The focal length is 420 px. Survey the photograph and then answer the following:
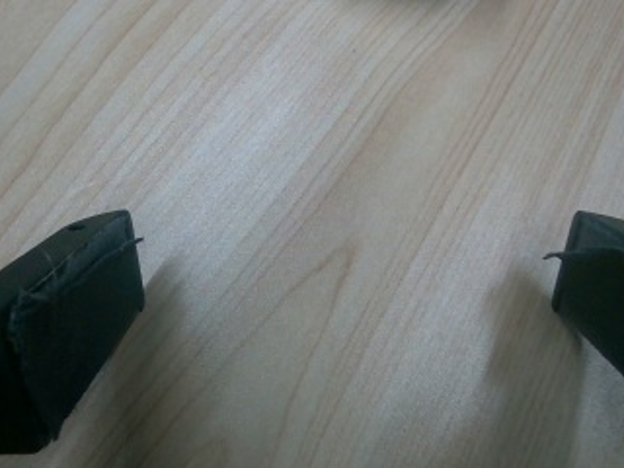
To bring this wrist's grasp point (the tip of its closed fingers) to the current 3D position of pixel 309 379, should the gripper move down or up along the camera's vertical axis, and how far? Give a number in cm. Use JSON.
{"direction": "down", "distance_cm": 2.8}

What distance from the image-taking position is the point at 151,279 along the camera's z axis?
0.318 feet

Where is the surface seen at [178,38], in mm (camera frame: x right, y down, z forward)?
(-40, -59, 126)

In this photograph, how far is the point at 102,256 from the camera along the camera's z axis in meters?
0.072

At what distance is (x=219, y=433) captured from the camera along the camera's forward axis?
3.33 inches

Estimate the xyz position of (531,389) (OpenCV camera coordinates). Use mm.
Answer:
(46, 33, 88)

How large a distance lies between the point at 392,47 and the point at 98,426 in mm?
122

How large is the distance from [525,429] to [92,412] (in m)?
0.088

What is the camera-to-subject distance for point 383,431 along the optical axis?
3.34 inches

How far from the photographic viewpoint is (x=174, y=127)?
0.372 feet

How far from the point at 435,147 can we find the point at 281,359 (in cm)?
6.6

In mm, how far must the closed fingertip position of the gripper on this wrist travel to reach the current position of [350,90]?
43

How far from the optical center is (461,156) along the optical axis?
0.110 m

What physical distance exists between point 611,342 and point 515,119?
0.214ft

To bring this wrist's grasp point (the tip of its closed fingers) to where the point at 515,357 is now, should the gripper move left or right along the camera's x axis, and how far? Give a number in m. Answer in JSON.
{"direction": "right", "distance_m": 0.033}

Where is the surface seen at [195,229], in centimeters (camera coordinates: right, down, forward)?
(-2.8, -0.1, 10.2)

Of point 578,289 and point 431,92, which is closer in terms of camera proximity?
point 578,289

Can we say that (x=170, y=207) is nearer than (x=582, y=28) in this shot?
Yes

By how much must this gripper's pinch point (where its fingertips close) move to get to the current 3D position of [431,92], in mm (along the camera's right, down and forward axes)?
(23, -42, 6)

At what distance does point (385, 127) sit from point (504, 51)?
4.6cm

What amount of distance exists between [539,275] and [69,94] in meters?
0.131

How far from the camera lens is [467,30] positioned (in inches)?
5.01

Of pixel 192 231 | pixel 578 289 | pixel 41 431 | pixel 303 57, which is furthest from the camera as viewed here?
pixel 303 57

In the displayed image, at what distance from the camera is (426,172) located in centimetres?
10.8

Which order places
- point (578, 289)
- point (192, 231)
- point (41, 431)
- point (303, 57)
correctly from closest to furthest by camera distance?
1. point (41, 431)
2. point (578, 289)
3. point (192, 231)
4. point (303, 57)

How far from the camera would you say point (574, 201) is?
105mm
